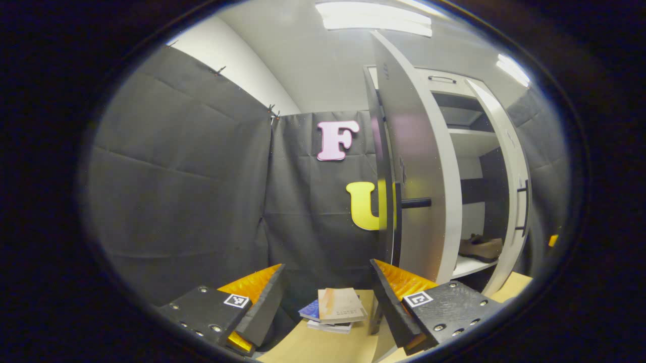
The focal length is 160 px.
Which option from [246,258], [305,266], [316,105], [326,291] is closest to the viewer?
[326,291]

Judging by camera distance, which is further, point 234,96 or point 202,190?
point 234,96

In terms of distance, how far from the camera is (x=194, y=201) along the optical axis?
54.0 centimetres

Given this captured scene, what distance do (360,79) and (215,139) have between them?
91.57 inches

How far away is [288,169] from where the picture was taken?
3.376 feet

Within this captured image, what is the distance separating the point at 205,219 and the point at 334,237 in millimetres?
698

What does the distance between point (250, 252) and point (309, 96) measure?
281.4 centimetres

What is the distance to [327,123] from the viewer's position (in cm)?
110.2

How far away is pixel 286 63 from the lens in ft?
5.578

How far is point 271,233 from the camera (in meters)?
0.919

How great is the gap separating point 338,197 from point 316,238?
0.993 feet

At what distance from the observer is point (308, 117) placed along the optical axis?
44.75 inches

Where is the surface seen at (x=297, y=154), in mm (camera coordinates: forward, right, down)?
(1054, -178, -219)

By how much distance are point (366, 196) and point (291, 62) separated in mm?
2353

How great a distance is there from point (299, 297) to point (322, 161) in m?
1.032

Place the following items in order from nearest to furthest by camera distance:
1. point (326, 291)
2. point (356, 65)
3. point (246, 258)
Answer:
point (326, 291)
point (246, 258)
point (356, 65)

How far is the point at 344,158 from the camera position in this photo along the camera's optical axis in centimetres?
100.9

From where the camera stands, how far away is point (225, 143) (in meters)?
0.760

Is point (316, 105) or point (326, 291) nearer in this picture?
point (326, 291)

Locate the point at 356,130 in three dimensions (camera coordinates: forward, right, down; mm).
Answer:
(1053, 230, -419)

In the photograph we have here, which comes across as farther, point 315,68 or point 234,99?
point 315,68

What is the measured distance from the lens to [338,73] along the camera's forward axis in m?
1.908

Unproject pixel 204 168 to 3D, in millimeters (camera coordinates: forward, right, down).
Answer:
(621, -576, -83)
